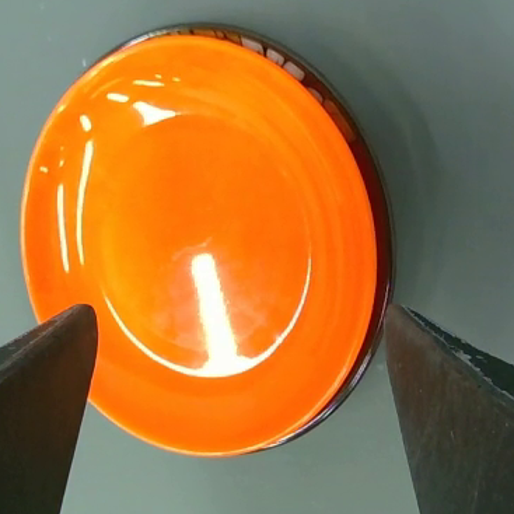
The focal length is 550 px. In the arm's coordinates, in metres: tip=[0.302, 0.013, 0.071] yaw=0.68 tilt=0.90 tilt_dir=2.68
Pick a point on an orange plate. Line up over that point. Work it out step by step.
Orange plate: pixel (195, 200)
Spot straight below the gripper: (295, 293)
Offset right in the image ~ -0.040 m
Offset up in the image ~ 0.030 m
Image right, in the arm's axes = (cos(yaw), sin(yaw)) = (cos(0.68), sin(0.68)) = (0.778, 0.629)
Image up, in the arm's axes = (-sin(yaw), cos(yaw)) = (-0.629, 0.778)
Move = offset right * image right + offset up * image up = -0.040 * (0.778, 0.629) + 0.030 * (-0.629, 0.778) = (-0.050, -0.002) m
New position = tip + move = (0.302, 0.013) + (-0.050, -0.002) = (0.252, 0.011) m
Distance to move = sqrt((-0.050)**2 + (-0.002)**2) = 0.050 m
Lined up before the move (within 0.02 m)? 0.050 >= 0.02, so no
